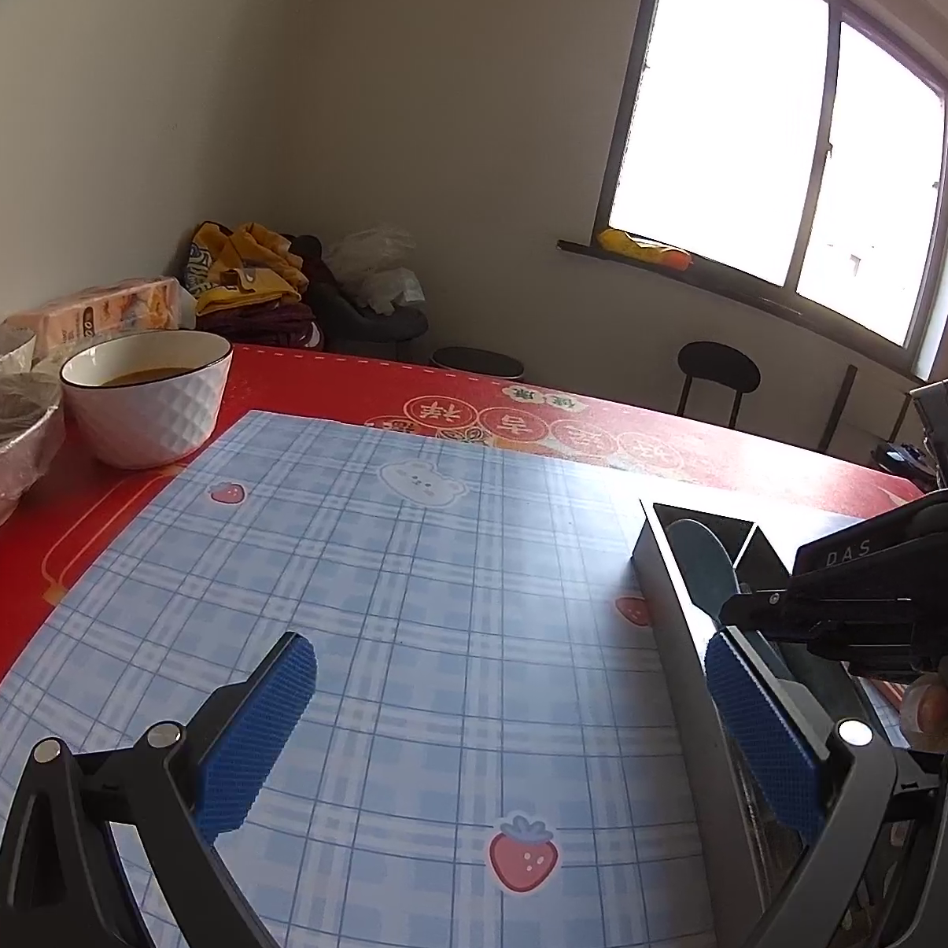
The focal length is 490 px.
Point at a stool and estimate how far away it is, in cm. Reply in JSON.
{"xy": [495, 363], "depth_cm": 117.5}
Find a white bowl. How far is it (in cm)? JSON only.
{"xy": [154, 423], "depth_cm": 26.1}
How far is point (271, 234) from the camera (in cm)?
78.4
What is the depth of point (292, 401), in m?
0.43
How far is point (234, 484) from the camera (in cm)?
29.4
